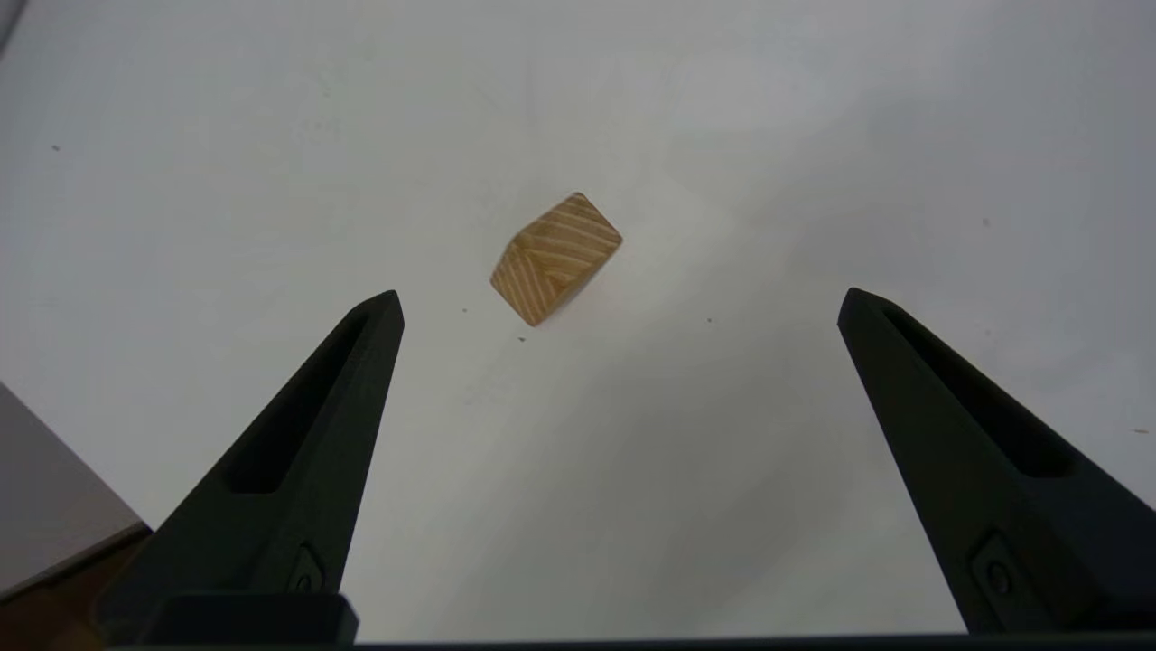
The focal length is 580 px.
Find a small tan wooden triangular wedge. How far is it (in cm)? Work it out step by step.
Pixel: (560, 250)
Edge pixels: (506, 300), (599, 213)
Apparent size = sqrt((599 - 506)**2 + (300 - 213)**2) = 127 px
Real size ~ 4.7 cm
Depth = focal length * real size / apparent size = 580 * 4.7 / 127 = 21.5 cm
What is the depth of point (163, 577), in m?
0.062
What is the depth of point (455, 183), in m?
0.219
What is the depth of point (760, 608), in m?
0.220
